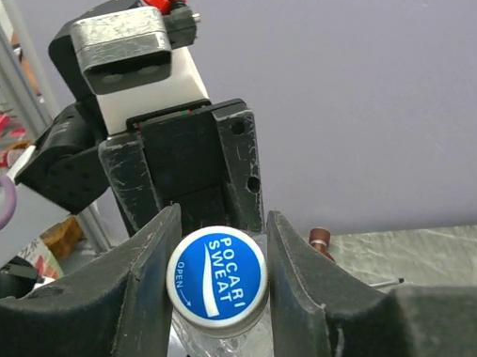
(1) open gripper how much for the bottle cap near (216, 276)?
Solution: 28 mm
(2) What's the depth of the bottle cap near (216, 276) in this frame?
Solution: 114 mm
